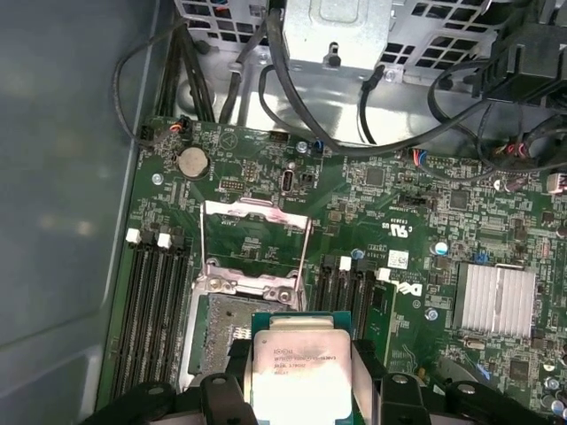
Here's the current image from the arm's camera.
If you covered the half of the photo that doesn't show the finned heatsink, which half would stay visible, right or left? right
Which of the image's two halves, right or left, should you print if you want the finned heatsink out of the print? left
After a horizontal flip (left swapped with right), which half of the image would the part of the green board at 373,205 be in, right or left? left
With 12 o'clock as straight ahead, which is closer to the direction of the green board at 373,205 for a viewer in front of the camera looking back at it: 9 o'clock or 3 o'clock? 9 o'clock
